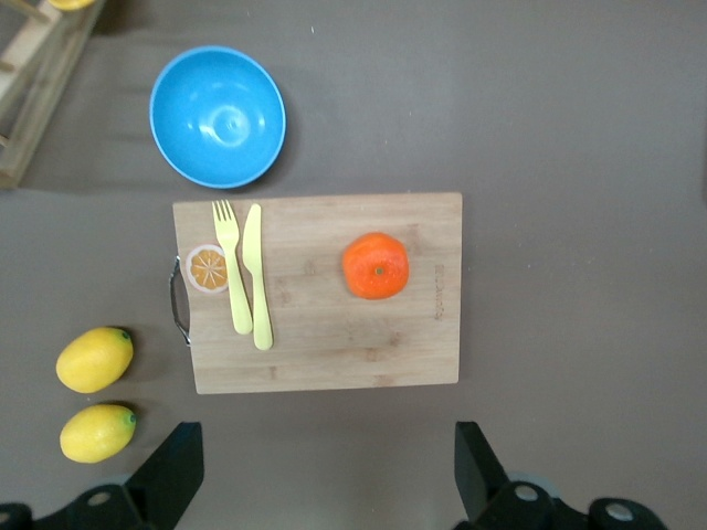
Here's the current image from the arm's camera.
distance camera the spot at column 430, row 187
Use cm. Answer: Approximately 50.2 centimeters.
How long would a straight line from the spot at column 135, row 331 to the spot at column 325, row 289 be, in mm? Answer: It comes to 243 millimeters.
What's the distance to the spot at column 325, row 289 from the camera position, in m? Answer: That's 0.510 meters.
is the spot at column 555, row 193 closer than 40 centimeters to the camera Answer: no
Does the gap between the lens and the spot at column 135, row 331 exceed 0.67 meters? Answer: no
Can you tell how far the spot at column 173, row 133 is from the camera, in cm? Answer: Depth: 44.3 centimeters.
